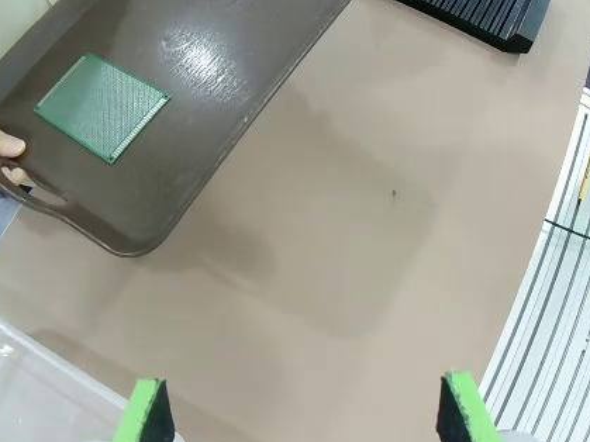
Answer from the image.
Query: If I'm looking through this camera, how far away is the surface at (409, 249)?
Result: Approx. 572 mm
Query: Please report the distance between the lens and the surface at (42, 396).
Result: Approx. 511 mm
Query: Distance of the surface at (330, 214) relative to the surface at (42, 396)?
Result: Approx. 398 mm
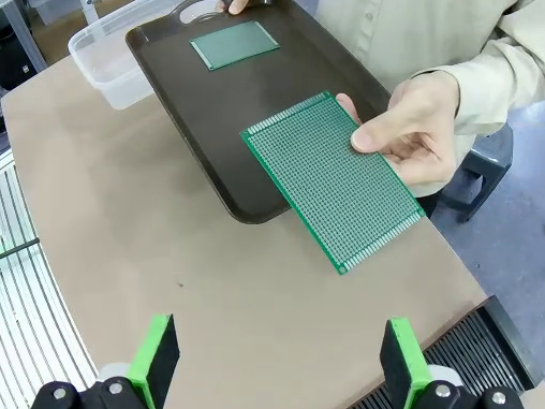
Query: If I'm looking through this camera, how far away is the surface at (445, 345)?
Result: Approx. 526 mm
Query: Please report the distance between the lens and the surface at (394, 256).
Result: Approx. 605 mm
Query: Distance of the surface at (374, 283) relative to the surface at (394, 256)?
Result: Approx. 60 mm
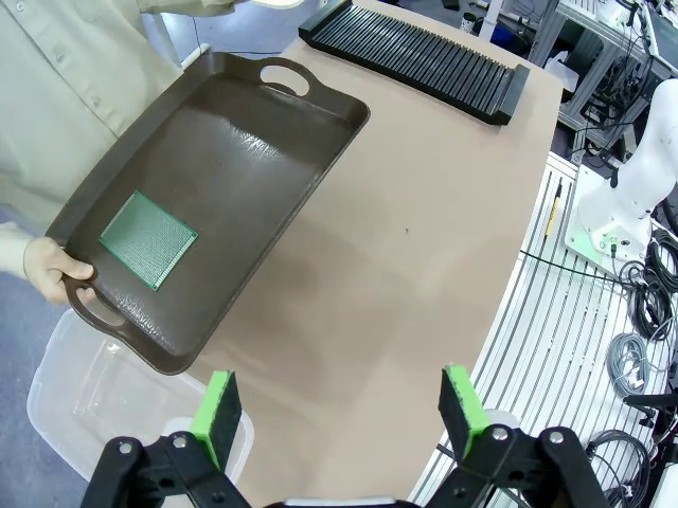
Query: If I'm looking through this camera, how far away is the surface at (148, 417)?
Result: Approx. 492 mm
Query: Please report the distance between the lens and the surface at (381, 110).
Result: Approx. 681 mm
Query: Distance of the surface at (148, 417) relative to the surface at (307, 334)?
Result: Approx. 278 mm
